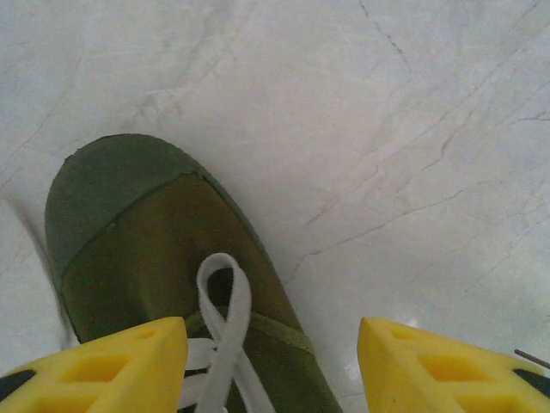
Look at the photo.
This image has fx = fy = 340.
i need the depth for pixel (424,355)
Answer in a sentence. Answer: The camera sees pixel (424,355) at a depth of 7.1 centimetres.
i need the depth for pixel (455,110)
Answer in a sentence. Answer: The camera sees pixel (455,110) at a depth of 17.5 centimetres.
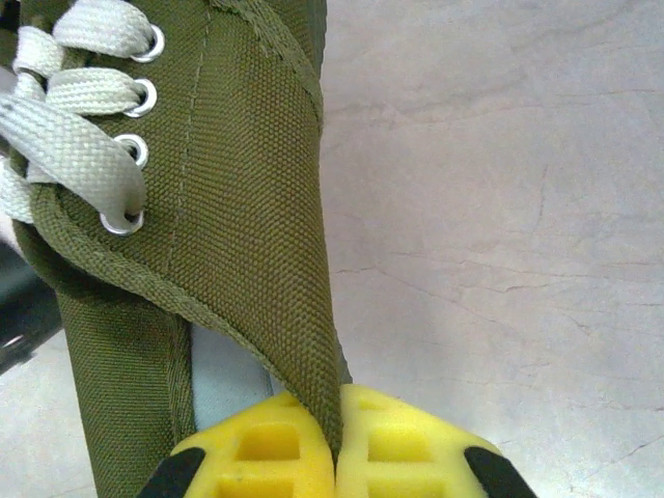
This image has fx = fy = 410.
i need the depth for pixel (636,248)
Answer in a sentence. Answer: The camera sees pixel (636,248) at a depth of 26.5 centimetres.
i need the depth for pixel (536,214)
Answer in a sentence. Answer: The camera sees pixel (536,214) at a depth of 27.8 centimetres.
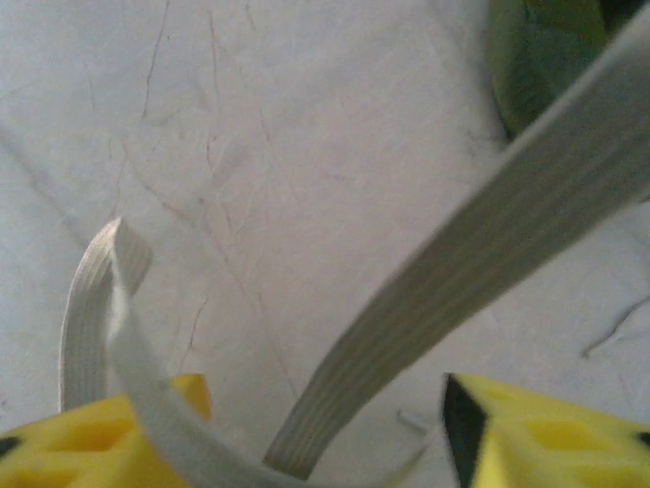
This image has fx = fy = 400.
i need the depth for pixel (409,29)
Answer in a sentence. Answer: The camera sees pixel (409,29) at a depth of 18.1 centimetres.
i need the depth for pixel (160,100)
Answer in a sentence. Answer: The camera sees pixel (160,100) at a depth of 14.6 centimetres.
